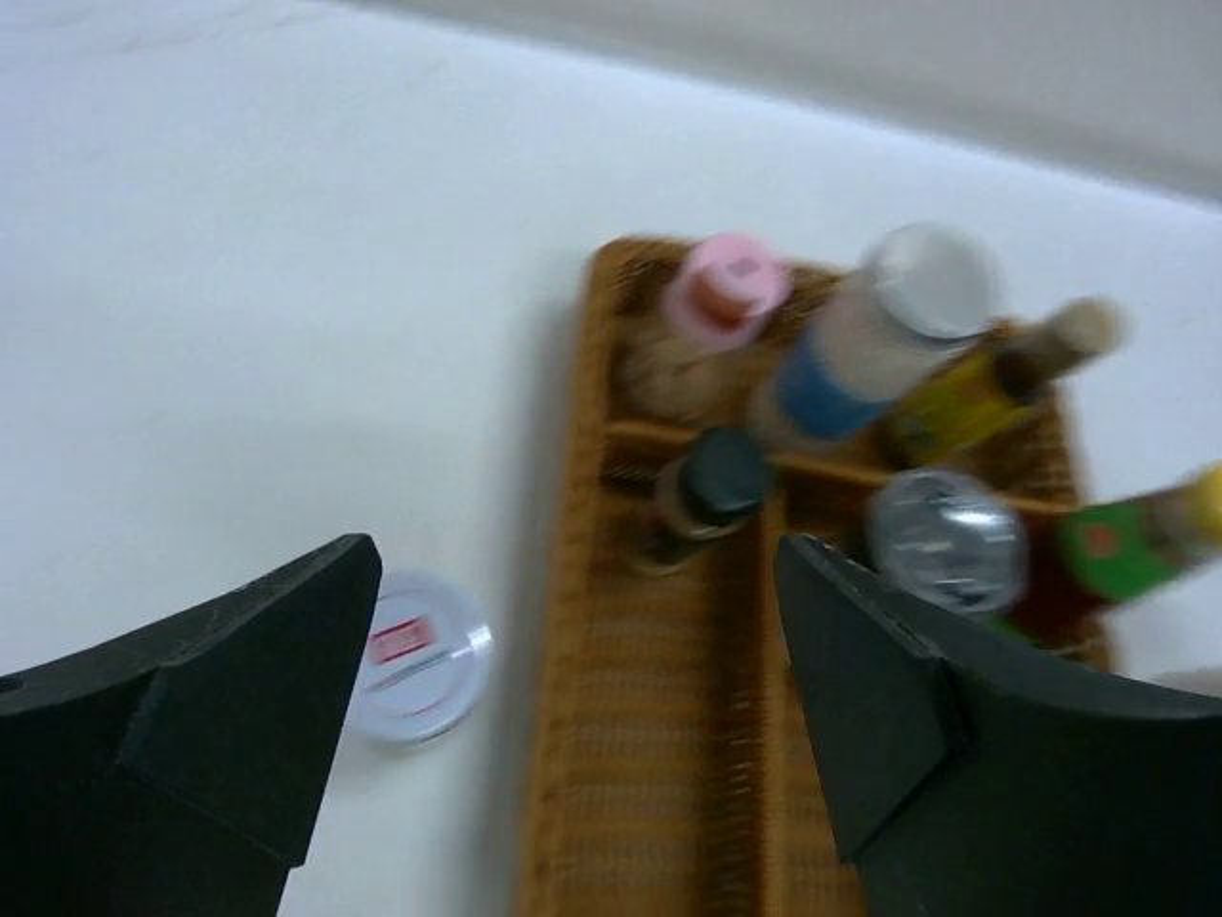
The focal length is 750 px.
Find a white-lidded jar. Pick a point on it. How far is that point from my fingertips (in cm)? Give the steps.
Where the fingertips would meet: at (573, 552), depth ≈ 14.9 cm
White-lidded jar: at (919, 300), depth ≈ 30.6 cm
Forward = object depth − fingertip depth = 30.6 − 14.9 = 15.7 cm
Right of the fingertips ≈ 13.8 cm
Down from the fingertips ≈ -8.6 cm
Distance = √(forward² + right² + down²) = √(15.7² + 13.8² + (-8.6)²) = 22.6 cm
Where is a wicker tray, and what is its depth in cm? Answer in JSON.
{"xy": [676, 797], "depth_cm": 35.3}
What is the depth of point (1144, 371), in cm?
54.6
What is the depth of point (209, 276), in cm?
41.5
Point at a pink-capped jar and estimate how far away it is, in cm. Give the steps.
Location: (728, 287)
Edge pixels: (661, 300), (736, 349)
Span in pixels = √((736 − 661)² + (349 − 300)²) = 90 px
Real span ≈ 4.4 cm
Depth = focal length × real span / span in pixels = 750 × 4.4 / 90 = 36.7 cm
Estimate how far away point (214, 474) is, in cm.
37.3
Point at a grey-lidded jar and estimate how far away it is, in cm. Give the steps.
Location: (707, 495)
Edge pixels: (663, 471), (723, 535)
Span in pixels = √((723 − 663)² + (535 − 471)²) = 88 px
Real span ≈ 3.8 cm
Depth = focal length × real span / span in pixels = 750 × 3.8 / 88 = 32.4 cm
